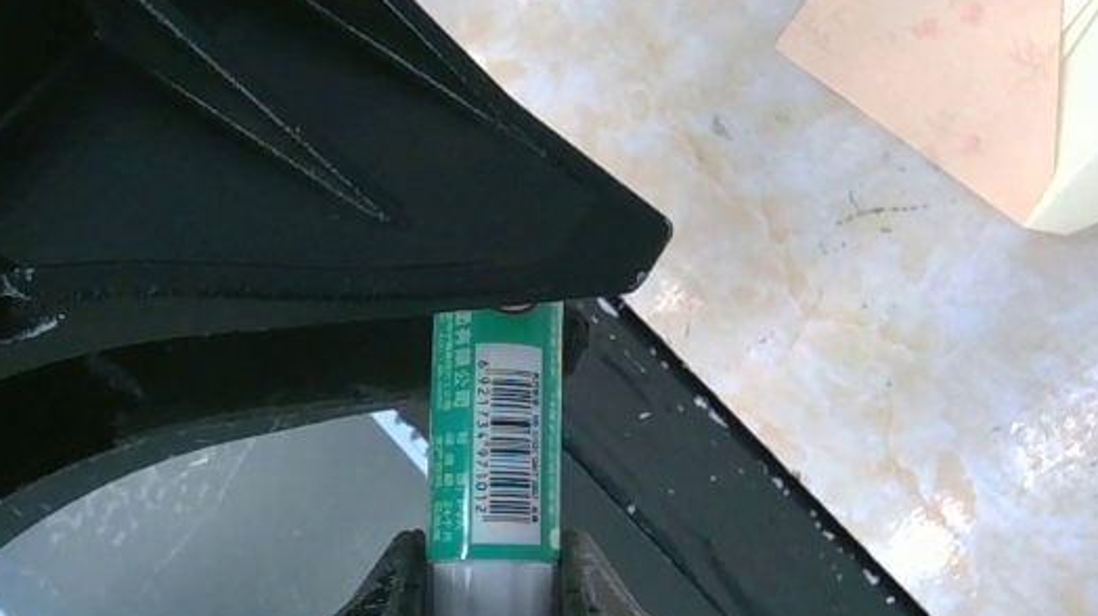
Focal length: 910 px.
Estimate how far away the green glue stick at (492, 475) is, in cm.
12.6
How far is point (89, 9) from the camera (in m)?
0.105
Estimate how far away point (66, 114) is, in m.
0.105
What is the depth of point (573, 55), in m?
0.373
